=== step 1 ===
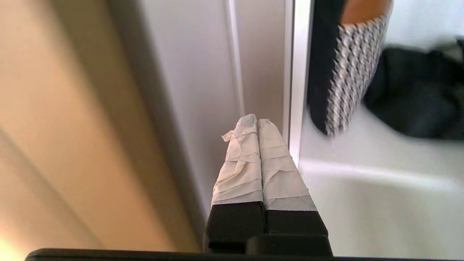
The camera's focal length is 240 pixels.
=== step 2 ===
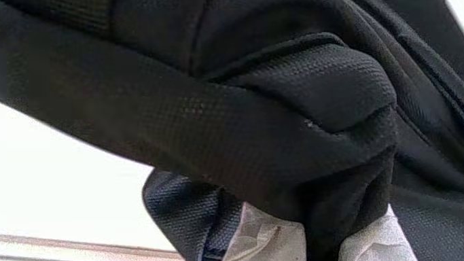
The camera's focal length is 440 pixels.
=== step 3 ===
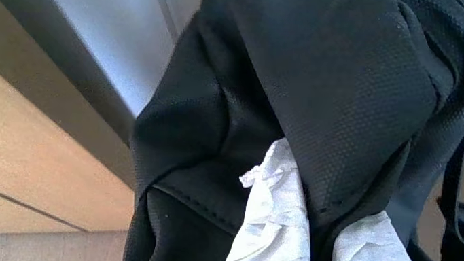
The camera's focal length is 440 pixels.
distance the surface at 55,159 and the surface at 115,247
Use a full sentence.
The Euclidean distance from the surface at 55,159 to the surface at 115,247 measures 39.3 cm.
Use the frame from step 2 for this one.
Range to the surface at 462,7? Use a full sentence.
The surface at 462,7 appears at a camera distance of 46.3 cm.
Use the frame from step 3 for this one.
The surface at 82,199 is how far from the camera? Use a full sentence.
Seen from the camera, the surface at 82,199 lies at a depth of 56.0 cm.
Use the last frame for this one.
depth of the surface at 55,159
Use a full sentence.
From where the picture was taken, the surface at 55,159 is about 42.0 cm away.
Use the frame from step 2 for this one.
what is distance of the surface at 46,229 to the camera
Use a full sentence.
The surface at 46,229 appears at a camera distance of 68.0 cm.
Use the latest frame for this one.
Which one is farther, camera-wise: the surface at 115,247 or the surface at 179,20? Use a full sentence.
Depth comparison of the surface at 115,247 and the surface at 179,20: the farther is the surface at 115,247.
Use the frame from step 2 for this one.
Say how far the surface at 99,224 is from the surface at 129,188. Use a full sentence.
The estimated distance from the surface at 129,188 to the surface at 99,224 is 7.4 cm.
